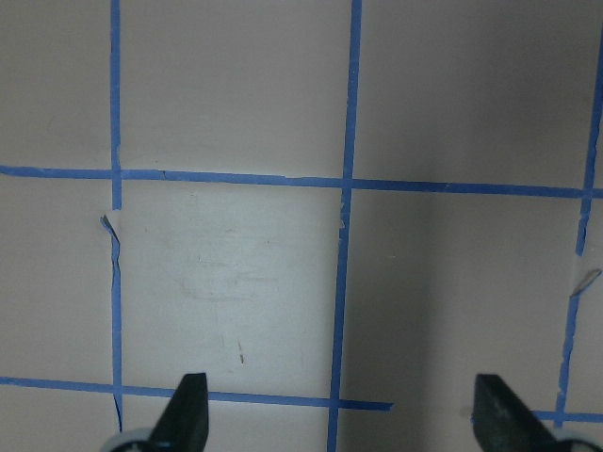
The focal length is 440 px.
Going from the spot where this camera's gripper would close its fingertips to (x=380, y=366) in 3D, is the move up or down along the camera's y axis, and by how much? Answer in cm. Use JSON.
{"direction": "down", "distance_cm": 9.4}

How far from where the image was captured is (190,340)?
1.562 ft

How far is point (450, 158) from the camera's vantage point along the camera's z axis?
17.33 inches

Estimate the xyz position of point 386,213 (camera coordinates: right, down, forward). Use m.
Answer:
(0.084, -0.012, 0.450)

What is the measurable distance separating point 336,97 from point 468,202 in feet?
0.563

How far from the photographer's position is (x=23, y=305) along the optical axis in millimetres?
480

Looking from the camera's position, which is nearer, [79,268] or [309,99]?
[309,99]

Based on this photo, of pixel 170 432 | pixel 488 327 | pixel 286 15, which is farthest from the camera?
pixel 488 327

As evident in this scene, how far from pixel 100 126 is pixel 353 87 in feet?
0.867

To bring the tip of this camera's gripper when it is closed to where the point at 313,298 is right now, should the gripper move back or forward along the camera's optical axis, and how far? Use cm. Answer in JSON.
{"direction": "forward", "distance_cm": 30.4}

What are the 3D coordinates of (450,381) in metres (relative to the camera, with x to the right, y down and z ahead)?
(0.156, 0.169, 0.468)

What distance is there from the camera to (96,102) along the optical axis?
449mm

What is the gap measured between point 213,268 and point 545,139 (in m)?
0.364

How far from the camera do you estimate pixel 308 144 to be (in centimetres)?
44.5

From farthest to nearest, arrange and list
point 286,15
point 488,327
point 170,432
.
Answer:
point 488,327 > point 286,15 > point 170,432

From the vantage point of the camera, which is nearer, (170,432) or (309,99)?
(170,432)

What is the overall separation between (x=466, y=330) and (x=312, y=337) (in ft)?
0.537

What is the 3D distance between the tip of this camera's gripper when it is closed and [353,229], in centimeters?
30.0

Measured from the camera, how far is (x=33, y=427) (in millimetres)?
497

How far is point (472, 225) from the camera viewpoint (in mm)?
447

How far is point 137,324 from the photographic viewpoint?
47.7cm

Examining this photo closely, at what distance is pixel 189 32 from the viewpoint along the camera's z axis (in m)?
0.436

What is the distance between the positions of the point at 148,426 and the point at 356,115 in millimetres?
411

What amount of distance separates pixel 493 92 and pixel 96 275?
1.488 feet

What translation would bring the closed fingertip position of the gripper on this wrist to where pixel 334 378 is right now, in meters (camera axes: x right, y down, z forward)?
(0.020, 0.108, 0.313)

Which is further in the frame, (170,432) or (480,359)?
(480,359)

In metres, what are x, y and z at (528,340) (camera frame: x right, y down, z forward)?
(0.235, 0.122, 0.459)
